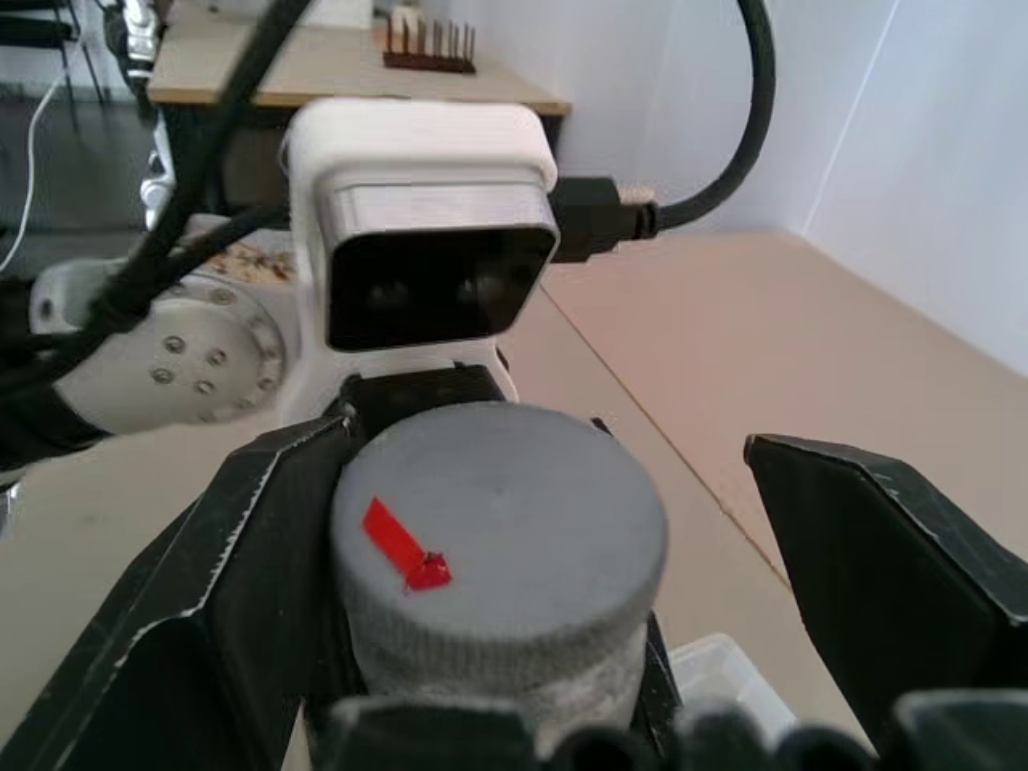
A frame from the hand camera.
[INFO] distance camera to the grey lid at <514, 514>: 85 mm
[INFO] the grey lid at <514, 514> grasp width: 44 mm
